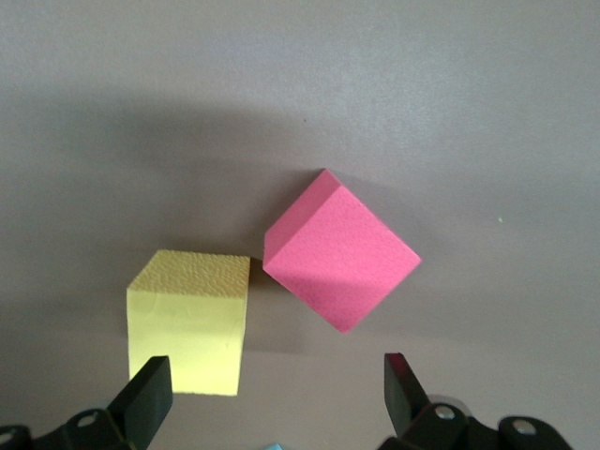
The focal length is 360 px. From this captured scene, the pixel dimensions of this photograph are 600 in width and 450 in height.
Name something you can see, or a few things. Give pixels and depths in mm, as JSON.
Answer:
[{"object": "yellow block", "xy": [187, 323], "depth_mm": 191}, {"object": "red block", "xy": [341, 255], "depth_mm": 184}]

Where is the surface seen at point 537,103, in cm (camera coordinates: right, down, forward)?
(14.7, -7.7, 22.4)

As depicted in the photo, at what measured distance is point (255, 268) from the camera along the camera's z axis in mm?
247

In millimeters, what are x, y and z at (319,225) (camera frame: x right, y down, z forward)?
(8, -1, 179)

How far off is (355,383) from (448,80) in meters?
0.225

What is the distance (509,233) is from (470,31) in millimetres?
134

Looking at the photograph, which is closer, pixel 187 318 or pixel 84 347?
pixel 187 318

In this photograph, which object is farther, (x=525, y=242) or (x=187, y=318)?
(x=525, y=242)

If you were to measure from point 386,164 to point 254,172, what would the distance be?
0.084 m

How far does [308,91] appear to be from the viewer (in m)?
0.215

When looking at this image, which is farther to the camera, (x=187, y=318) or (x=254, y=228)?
(x=254, y=228)

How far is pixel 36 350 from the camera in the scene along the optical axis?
0.255 metres

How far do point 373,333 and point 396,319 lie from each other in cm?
2.0

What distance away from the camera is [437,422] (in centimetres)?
10.0

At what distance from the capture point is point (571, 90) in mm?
223

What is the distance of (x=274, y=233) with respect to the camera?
21.7 centimetres

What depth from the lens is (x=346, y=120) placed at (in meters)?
0.221

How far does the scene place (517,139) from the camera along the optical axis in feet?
0.756
